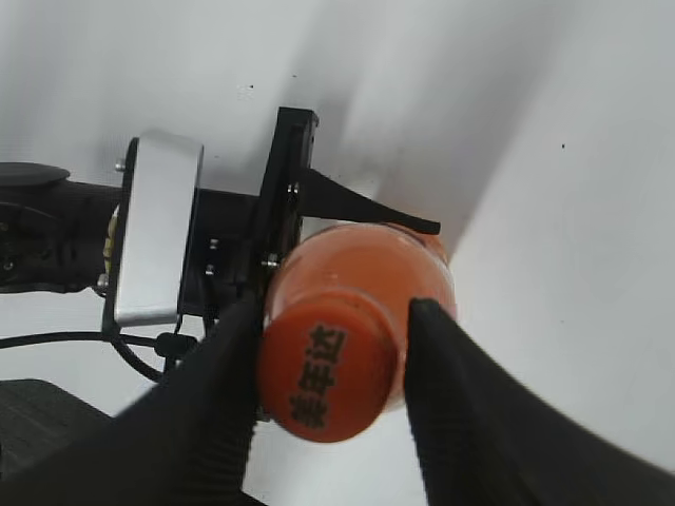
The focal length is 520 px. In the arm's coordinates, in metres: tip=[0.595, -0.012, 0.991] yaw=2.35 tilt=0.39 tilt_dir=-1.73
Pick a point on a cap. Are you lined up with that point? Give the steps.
Cap: pixel (329, 364)
Going straight down, the gripper lands at: (335, 342)
Offset right in the picture ≈ 0.002 m
Offset up in the picture ≈ -0.001 m
Picture right, in the arm's axes = (cos(yaw), sin(yaw)) = (cos(2.35), sin(2.35)) = (-0.703, 0.711)
Picture up, in the arm's axes = (-sin(yaw), cos(yaw)) = (-0.711, -0.703)
Move = offset right × picture right + offset up × picture up = 0.002 × (-0.703, 0.711) + (-0.001) × (-0.711, -0.703) = (-0.001, 0.002) m
New position = tip + move = (0.595, -0.012) + (-0.001, 0.002) = (0.594, -0.010) m
Length of the move = √((-0.001)² + 0.002²) = 0.002 m
Lined up (within 0.02 m)? 0.002 < 0.02, so yes
